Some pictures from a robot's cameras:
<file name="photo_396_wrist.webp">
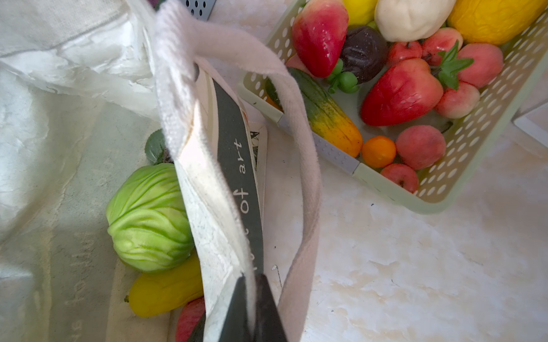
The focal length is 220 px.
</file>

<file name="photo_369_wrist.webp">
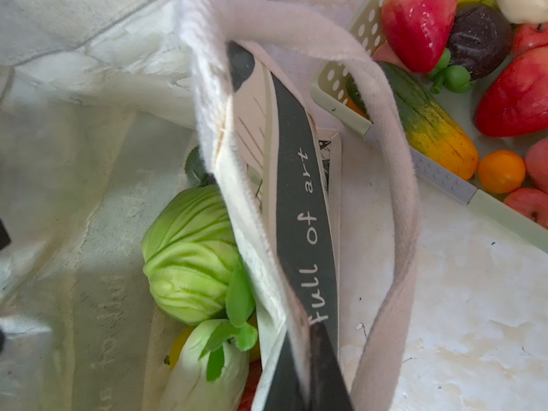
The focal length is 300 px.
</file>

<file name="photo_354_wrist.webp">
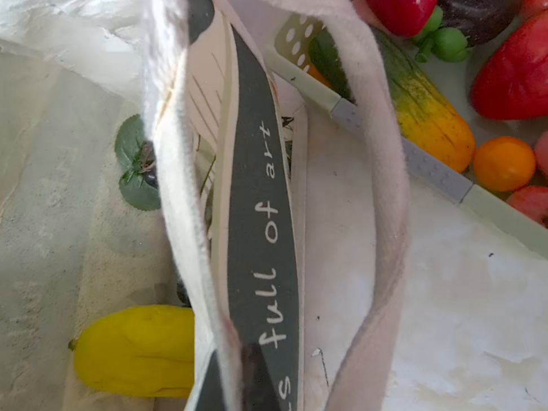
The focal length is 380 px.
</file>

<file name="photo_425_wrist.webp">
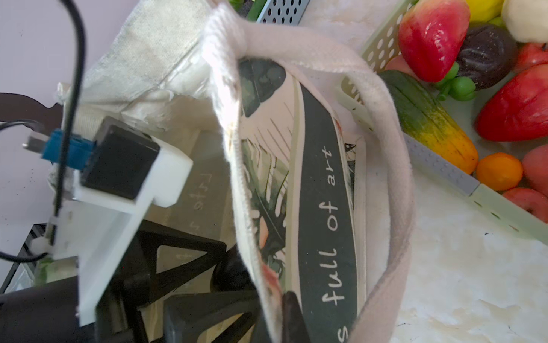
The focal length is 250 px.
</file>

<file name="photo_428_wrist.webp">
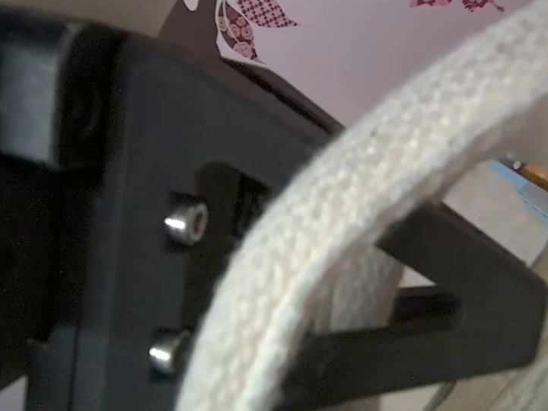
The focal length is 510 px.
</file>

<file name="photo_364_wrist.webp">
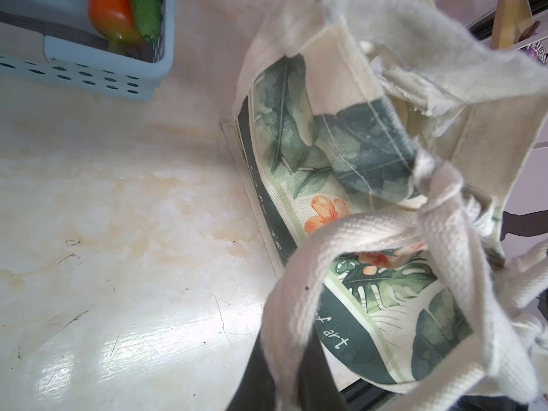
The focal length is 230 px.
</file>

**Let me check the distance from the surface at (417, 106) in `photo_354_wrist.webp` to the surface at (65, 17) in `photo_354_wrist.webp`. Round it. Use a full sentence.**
The segment joining the surface at (417, 106) in `photo_354_wrist.webp` and the surface at (65, 17) in `photo_354_wrist.webp` has a length of 21cm.

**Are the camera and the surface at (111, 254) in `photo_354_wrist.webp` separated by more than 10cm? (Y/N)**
Y

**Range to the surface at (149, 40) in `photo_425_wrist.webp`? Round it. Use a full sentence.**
Relative to the camera, the surface at (149, 40) in `photo_425_wrist.webp` sits at a depth of 14cm.

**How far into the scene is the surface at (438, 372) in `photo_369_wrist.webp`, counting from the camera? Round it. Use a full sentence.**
In camera coordinates, the surface at (438, 372) in `photo_369_wrist.webp` has a depth of 24cm.

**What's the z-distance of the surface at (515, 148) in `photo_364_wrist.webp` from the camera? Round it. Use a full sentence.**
The surface at (515, 148) in `photo_364_wrist.webp` appears at a camera distance of 14cm.

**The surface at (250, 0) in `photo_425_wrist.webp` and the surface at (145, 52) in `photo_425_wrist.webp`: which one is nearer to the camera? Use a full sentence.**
The surface at (250, 0) in `photo_425_wrist.webp` and the surface at (145, 52) in `photo_425_wrist.webp` differ in depth, and the closer of them is the surface at (145, 52) in `photo_425_wrist.webp`.

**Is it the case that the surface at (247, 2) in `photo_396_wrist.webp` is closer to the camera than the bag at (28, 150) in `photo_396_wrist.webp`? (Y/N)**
N

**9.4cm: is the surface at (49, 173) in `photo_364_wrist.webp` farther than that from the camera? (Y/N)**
Y

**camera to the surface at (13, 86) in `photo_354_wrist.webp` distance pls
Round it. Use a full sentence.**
From the lens, the surface at (13, 86) in `photo_354_wrist.webp` is about 19cm away.

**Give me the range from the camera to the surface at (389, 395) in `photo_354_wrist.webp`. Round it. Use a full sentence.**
Relative to the camera, the surface at (389, 395) in `photo_354_wrist.webp` sits at a depth of 27cm.

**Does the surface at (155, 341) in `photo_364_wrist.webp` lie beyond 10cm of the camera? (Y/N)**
Y

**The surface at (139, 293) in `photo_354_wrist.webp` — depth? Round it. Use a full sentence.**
From where the picture was taken, the surface at (139, 293) in `photo_354_wrist.webp` is about 29cm away.

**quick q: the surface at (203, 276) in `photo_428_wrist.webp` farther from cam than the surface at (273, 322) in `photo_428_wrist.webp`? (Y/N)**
Y

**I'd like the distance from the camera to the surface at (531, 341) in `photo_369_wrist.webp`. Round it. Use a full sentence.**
From the lens, the surface at (531, 341) in `photo_369_wrist.webp` is about 21cm away.

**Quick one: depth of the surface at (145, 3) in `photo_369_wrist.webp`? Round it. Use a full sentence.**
The depth of the surface at (145, 3) in `photo_369_wrist.webp` is 11cm.

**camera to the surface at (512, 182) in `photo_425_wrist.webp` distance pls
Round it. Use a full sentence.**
The camera is separated from the surface at (512, 182) in `photo_425_wrist.webp` by 21cm.

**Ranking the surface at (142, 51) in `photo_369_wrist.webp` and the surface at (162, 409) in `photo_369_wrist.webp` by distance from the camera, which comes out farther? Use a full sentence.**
When the surface at (142, 51) in `photo_369_wrist.webp` and the surface at (162, 409) in `photo_369_wrist.webp` are compared by camera distance, the farther is the surface at (162, 409) in `photo_369_wrist.webp`.

